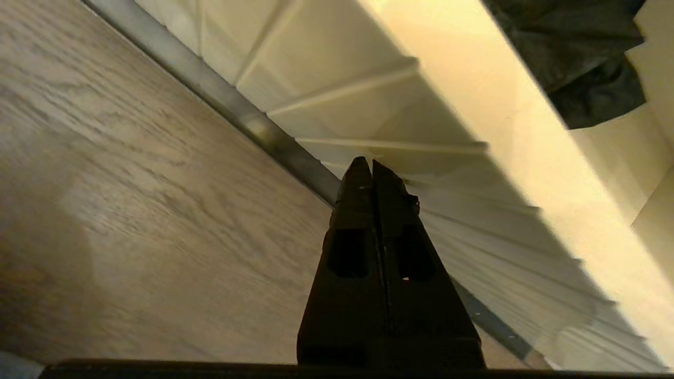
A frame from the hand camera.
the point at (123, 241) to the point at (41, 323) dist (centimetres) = 13
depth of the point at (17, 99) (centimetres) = 36
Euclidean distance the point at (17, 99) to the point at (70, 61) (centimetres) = 7
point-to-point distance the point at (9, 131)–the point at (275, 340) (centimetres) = 42
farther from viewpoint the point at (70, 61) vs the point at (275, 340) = point at (275, 340)
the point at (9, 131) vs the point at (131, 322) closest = point at (9, 131)
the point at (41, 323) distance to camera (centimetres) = 39
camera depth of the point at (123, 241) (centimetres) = 42
